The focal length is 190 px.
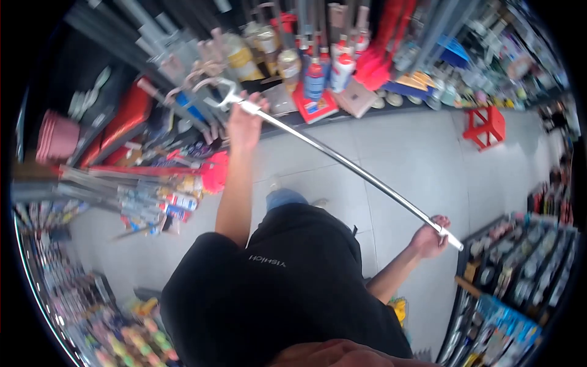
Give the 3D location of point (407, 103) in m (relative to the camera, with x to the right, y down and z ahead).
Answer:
(1.015, -0.752, 1.425)

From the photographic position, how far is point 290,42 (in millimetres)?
712

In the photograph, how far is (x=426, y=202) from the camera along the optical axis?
1.226 m

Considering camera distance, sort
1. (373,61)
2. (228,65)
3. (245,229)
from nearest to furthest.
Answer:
(245,229) < (228,65) < (373,61)

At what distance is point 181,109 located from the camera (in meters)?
0.917

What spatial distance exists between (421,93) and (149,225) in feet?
9.407

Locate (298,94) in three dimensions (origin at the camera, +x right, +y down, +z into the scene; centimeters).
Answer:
(-0.5, -62.4, 119.8)

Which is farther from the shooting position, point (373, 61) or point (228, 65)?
point (373, 61)

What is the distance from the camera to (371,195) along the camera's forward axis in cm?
144.7

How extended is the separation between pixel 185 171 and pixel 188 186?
0.486ft

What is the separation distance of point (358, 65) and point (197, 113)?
106.3cm

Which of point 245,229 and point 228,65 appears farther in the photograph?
point 228,65

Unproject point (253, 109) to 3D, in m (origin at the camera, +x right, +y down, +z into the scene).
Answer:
(-0.106, -0.177, 0.413)

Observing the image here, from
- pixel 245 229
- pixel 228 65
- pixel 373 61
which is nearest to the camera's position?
pixel 245 229

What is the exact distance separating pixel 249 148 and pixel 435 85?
4.854 ft

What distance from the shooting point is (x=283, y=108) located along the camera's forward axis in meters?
1.452

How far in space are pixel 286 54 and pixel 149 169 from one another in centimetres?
162.2

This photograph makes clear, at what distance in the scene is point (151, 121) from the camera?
0.935 m

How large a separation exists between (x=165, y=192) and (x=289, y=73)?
1.510 m

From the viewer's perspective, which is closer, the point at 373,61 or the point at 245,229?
the point at 245,229

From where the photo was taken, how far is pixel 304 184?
1.644 m

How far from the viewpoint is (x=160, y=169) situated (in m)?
1.458

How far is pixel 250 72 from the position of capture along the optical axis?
862 millimetres
